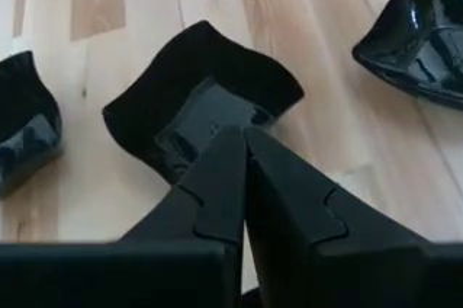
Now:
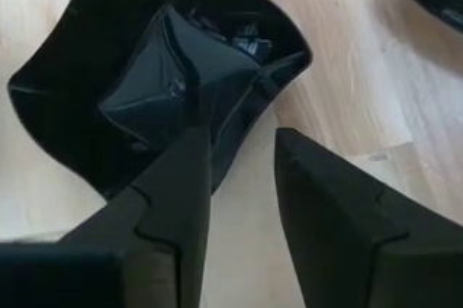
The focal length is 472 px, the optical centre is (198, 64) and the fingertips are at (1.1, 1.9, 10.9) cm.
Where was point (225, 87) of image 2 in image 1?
[247, 122]
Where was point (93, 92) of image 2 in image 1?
[155, 126]
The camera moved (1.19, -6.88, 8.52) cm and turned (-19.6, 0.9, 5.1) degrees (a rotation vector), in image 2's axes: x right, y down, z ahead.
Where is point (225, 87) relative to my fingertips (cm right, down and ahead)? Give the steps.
In image 1: (247, 122)
Lens distortion: small
With the camera's turn undone = (247, 122) rotated by (19.6, -0.9, -5.1) degrees = (238, -46)
Disparity in y = -46 - 87 = -133 px
Pixels from centre = -46 - 64 = -110 px
Depth = (focal length * move down - pixels from centre * move ahead) / disparity = (472 * (-6.88) - (-110) * 8.52) / (-133) = (-3247.36 - (-937.2)) / (-133) = -2310.16 / (-133) = 17.4 cm
Right of the camera = (x - centre x) * depth / focal length = (225 - 198) * 17.4 / 472 = 1.0 cm
Down from the camera = (y - centre y) * depth / focal length = (87 - 64) * 17.4 / 472 = 0.8 cm
Offset = (right, down, depth) - fingertips = (1.0, 0.8, 17.4) - (1.1, 1.9, 10.9) = (-0.1, -1.1, 6.5) cm
Would closing now pinch that exact spot? no
